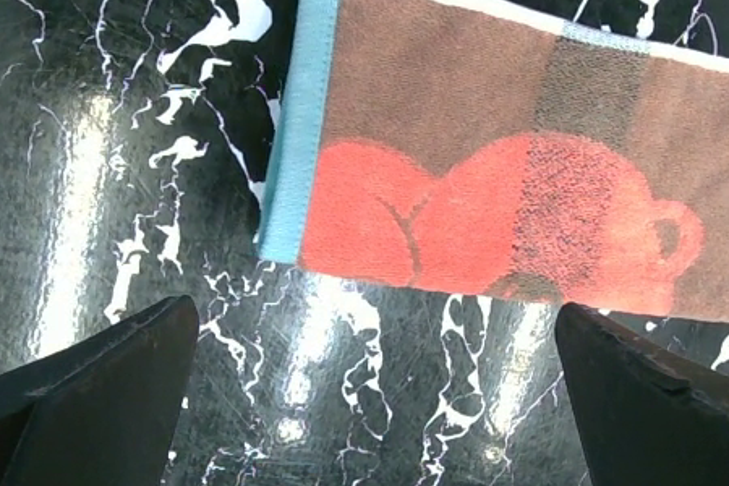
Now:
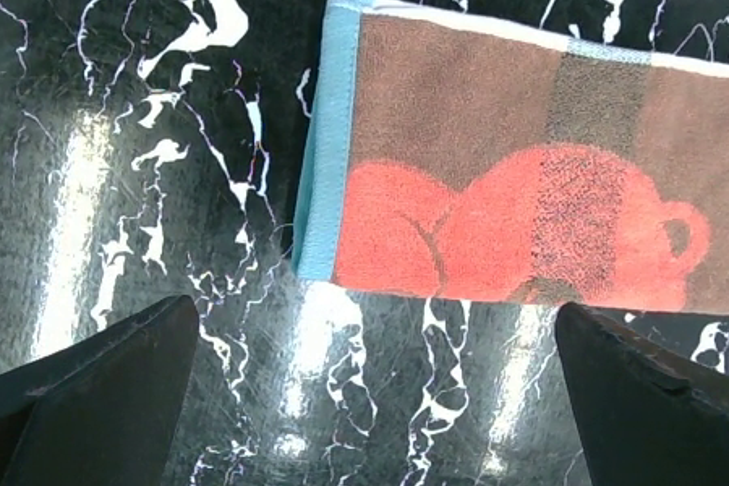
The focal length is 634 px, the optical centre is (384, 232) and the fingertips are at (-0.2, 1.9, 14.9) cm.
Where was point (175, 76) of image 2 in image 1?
[195, 72]
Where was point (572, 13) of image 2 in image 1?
[605, 14]
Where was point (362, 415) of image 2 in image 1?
[376, 419]
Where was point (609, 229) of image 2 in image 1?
[596, 225]
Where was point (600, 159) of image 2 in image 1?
[590, 151]
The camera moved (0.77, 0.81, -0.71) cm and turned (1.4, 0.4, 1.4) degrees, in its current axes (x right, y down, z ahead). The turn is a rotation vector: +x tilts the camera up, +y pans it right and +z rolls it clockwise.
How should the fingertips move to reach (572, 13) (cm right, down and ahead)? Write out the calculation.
In image 1: (605, 14)
Lens distortion: small
Corrected for the turn = (605, 14) rotated by (-1.4, -0.4, -1.4) degrees = (593, 26)
Disparity in x = 593 - 572 = 21 px
Pixels from centre = 593 - 384 = 209 px
Depth = (focal length * move right - pixels from centre * move ahead) / disparity = (634 * 0.77 - 209 * (-0.71)) / 21 = (488.18 - (-148.39)) / 21 = 636.57 / 21 = 30.3 cm
Right of the camera: about 9.1 cm
Down from the camera: about -10.6 cm
From the fingertips = (right, down, depth) - fingertips = (9.1, -10.6, 30.3) - (-0.2, 1.9, 14.9) = (9.3, -12.5, 15.4) cm
If I closed now, would that point be between the fingertips? no
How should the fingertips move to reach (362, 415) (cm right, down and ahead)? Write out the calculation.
In image 1: (376, 419)
Lens distortion: small
Corrected for the turn = (376, 419) rotated by (-1.4, -0.4, -1.4) degrees = (376, 436)
Disparity in y = 436 - 415 = 21 px
Pixels from centre = 436 - 232 = 204 px
Depth = (focal length * move down - pixels from centre * move ahead) / disparity = (634 * 0.81 - 204 * (-0.71)) / 21 = (513.54 - (-144.84)) / 21 = 658.38 / 21 = 31.4 cm
Right of the camera = (x - centre x) * depth / focal length = (362 - 384) * 31.4 / 634 = -1.1 cm
Down from the camera = (y - centre y) * depth / focal length = (415 - 232) * 31.4 / 634 = 9.1 cm
From the fingertips = (right, down, depth) - fingertips = (-1.1, 9.1, 31.4) - (-0.2, 1.9, 14.9) = (-0.9, 7.2, 16.5) cm
If I closed now, would that point be between the fingertips? no
